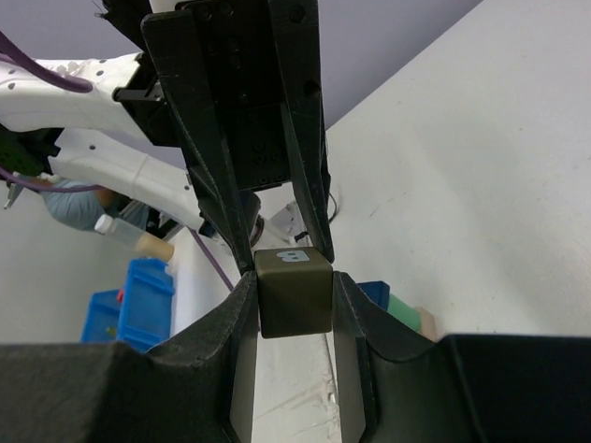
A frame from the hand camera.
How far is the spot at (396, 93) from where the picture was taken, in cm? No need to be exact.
62 cm or so.
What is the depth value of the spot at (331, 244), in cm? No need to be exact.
The spot at (331, 244) sits about 17 cm away.
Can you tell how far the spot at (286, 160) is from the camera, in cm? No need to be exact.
Roughly 22 cm.
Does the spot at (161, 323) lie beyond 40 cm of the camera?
yep
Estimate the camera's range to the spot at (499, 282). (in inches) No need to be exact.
The camera is 14 in from the spot at (499, 282).
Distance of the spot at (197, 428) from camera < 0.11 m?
yep
